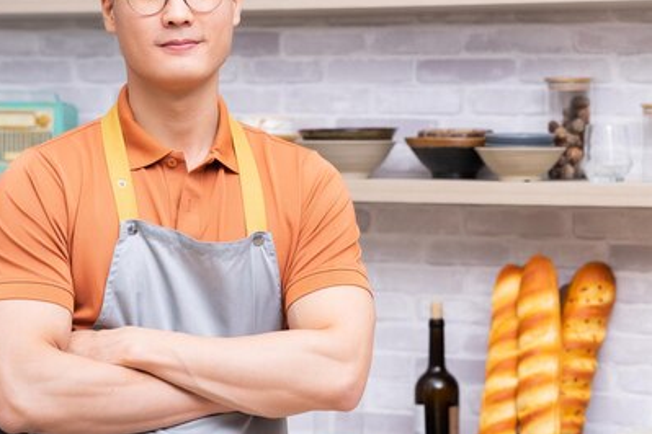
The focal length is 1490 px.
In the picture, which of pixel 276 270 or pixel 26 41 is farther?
pixel 26 41

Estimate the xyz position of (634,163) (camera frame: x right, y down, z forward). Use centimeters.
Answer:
(71, -12, 339)

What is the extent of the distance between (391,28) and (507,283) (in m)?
0.70

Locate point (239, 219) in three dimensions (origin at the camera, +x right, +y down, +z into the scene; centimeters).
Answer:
(-13, 0, 220)

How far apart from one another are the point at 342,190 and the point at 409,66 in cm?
137

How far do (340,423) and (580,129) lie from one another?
38.3 inches

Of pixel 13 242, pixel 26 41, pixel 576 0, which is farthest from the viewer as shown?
pixel 26 41

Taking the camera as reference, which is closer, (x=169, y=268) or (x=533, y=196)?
(x=169, y=268)

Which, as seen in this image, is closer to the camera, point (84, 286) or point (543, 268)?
point (84, 286)

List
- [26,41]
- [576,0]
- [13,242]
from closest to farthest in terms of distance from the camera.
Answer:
[13,242]
[576,0]
[26,41]

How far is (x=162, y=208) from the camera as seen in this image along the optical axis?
2.20 metres

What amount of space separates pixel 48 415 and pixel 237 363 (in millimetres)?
268

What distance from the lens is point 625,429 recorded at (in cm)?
342

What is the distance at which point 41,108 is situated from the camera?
3769mm

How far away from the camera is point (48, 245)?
82.4 inches

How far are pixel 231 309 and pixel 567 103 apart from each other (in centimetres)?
139

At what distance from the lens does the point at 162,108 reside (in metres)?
2.20

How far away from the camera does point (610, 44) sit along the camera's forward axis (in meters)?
3.42

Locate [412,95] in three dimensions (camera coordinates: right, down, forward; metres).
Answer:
(0.21, -0.30, 3.60)

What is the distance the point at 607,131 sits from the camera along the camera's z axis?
3.27m

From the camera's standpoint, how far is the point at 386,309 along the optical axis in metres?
3.66

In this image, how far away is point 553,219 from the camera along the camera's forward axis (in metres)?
3.49

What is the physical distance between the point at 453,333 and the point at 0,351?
1.71 meters
